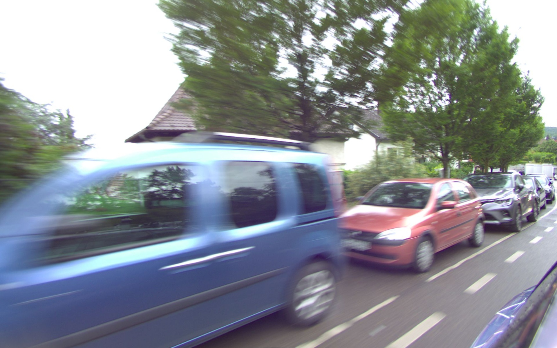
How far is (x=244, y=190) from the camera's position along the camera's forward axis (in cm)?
249

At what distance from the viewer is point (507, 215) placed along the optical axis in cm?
729

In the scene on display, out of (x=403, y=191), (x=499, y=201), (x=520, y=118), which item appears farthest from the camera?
(x=520, y=118)

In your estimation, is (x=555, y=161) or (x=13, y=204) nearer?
(x=13, y=204)

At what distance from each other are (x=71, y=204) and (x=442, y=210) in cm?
518

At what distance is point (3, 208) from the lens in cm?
252

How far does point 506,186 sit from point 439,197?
396cm

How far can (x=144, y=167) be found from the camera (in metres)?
2.02

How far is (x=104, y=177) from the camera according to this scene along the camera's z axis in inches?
72.0

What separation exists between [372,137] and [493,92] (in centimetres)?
1468

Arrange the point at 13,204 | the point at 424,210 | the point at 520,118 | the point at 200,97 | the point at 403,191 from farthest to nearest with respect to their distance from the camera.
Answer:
1. the point at 520,118
2. the point at 403,191
3. the point at 200,97
4. the point at 424,210
5. the point at 13,204

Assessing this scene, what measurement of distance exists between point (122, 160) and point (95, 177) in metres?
0.19

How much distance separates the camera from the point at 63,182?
1693mm

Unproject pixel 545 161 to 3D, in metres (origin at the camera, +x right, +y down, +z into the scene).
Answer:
(59.70, -1.89, 63.59)

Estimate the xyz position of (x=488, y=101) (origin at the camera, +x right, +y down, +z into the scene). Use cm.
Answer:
(842, -263, 1133)

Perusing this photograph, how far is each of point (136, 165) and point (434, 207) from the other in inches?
180

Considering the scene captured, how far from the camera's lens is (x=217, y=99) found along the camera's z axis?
532 centimetres

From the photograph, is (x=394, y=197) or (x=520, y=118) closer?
(x=394, y=197)

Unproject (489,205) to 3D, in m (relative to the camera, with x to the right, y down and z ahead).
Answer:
(5.51, 0.86, 7.41)

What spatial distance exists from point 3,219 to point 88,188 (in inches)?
55.2

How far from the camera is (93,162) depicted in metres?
1.82

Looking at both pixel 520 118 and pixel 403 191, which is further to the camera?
pixel 520 118

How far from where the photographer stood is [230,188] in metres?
2.35
